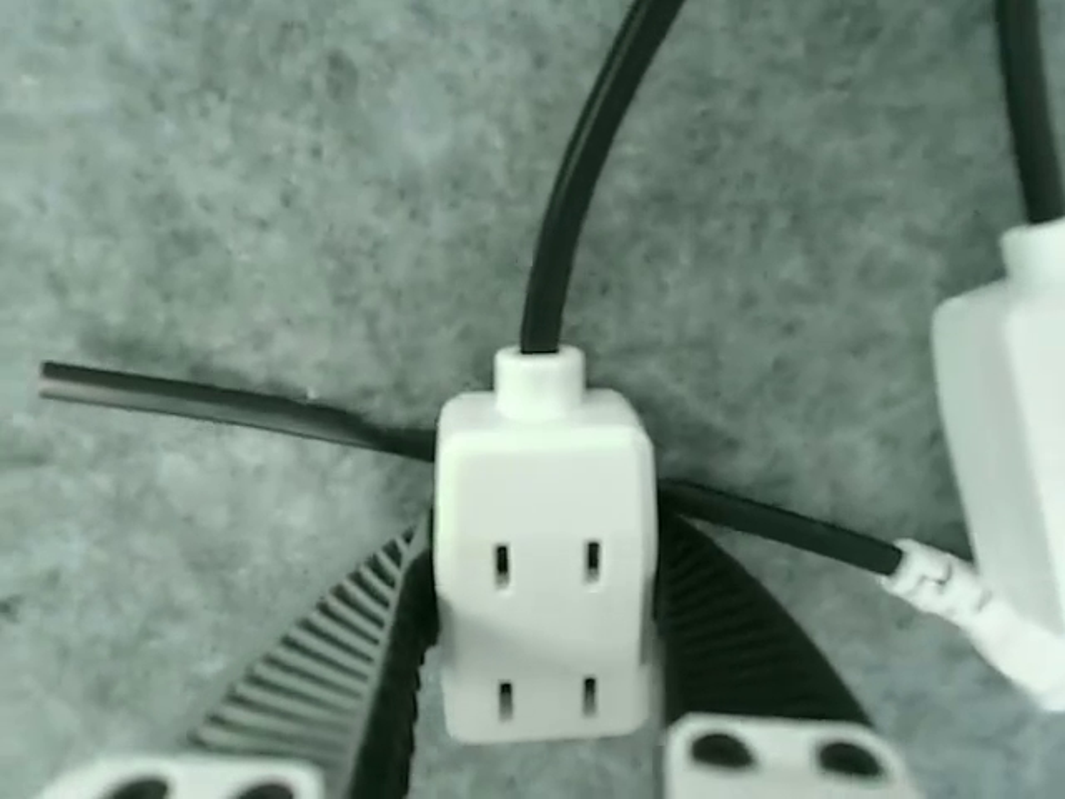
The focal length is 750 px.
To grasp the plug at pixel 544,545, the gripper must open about 28 mm.
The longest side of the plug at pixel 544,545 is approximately 52 mm.
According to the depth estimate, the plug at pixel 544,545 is 94 mm from the camera.
